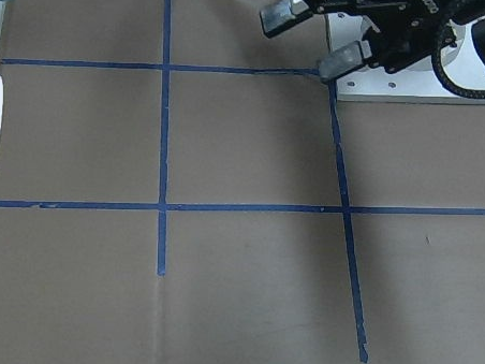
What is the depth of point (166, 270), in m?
0.92
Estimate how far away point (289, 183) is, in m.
1.00
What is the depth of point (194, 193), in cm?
98.4
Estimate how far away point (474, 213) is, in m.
0.99
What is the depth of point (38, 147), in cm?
100.5
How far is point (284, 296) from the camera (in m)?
0.91
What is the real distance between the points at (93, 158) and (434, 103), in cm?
49.4
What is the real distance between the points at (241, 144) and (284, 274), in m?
0.21
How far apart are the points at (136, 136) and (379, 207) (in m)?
0.34
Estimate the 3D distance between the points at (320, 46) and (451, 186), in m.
0.30
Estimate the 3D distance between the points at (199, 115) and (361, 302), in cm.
35.1
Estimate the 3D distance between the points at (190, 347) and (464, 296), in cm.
34.4
